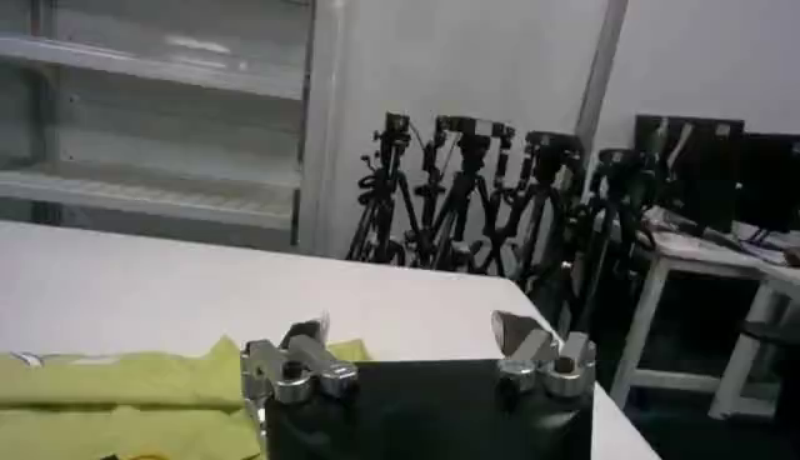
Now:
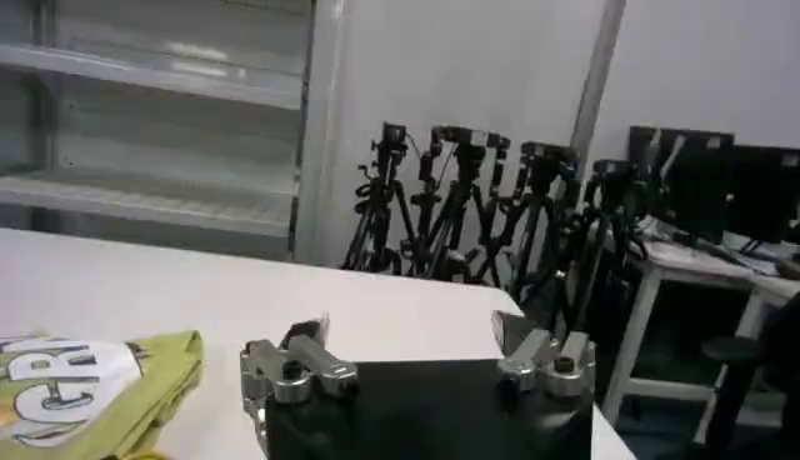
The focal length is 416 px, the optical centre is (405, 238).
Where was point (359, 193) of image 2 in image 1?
[362, 184]
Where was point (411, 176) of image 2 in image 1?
[415, 167]
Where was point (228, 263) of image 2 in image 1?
[230, 254]
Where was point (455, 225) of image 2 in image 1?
[459, 216]
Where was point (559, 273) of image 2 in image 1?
[565, 263]
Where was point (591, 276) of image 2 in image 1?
[598, 267]
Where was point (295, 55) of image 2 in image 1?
[296, 45]
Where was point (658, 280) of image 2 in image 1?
[666, 270]
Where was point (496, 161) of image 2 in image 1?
[501, 151]
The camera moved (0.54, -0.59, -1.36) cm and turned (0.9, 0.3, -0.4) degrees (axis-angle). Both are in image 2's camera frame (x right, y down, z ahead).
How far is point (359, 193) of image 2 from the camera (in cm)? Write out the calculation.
Same point in image 1: (362, 184)
Lens distortion: small
With the camera's turn undone = (362, 184) rotated by (-0.9, -0.3, 0.4) degrees = (360, 190)
Shift in y = 190 - 193 = -3 px, too small to triangulate
Estimated depth ≈ 148.6 cm
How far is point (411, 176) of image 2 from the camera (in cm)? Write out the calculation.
Same point in image 1: (415, 167)
Lens distortion: small
With the camera's turn undone = (415, 167) rotated by (-0.9, -0.3, 0.4) degrees = (413, 174)
Shift in x = 413 - 411 = 2 px, too small to triangulate
Estimated depth ≈ 175.8 cm
